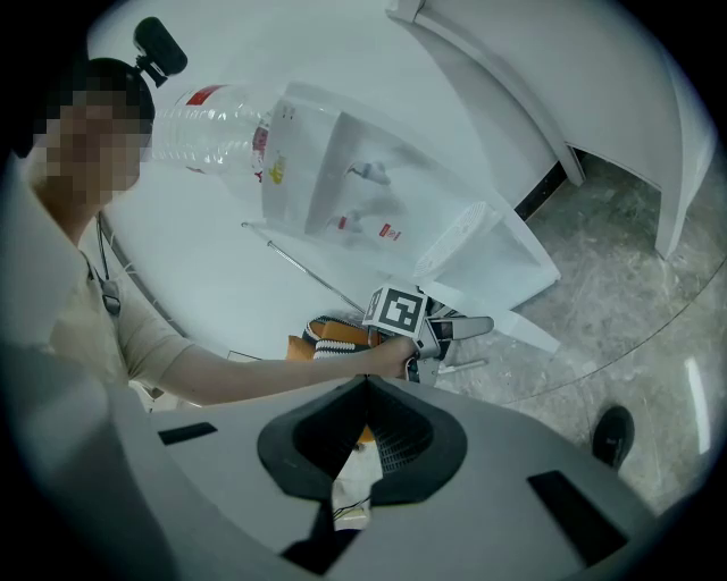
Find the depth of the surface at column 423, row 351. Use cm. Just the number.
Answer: 22.1
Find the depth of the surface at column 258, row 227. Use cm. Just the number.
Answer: 67.1
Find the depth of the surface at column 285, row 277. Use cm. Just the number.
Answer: 91.5
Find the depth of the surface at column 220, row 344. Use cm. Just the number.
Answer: 224.9
